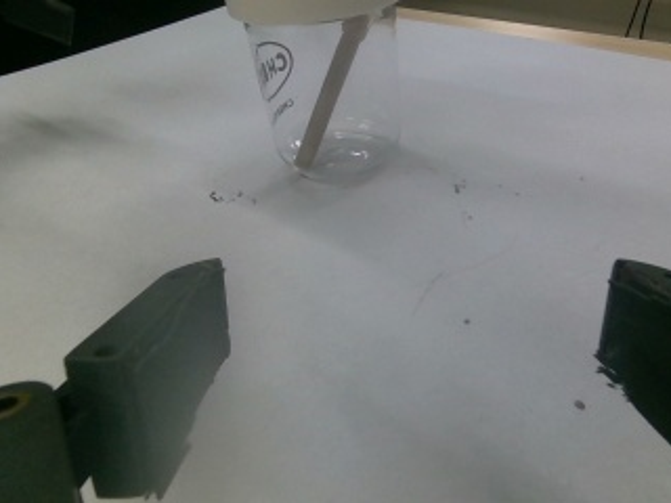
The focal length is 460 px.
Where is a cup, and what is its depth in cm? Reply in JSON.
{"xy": [321, 40], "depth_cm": 18.7}
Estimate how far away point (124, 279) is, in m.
0.206
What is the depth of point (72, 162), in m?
0.295
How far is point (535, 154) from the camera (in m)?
0.253
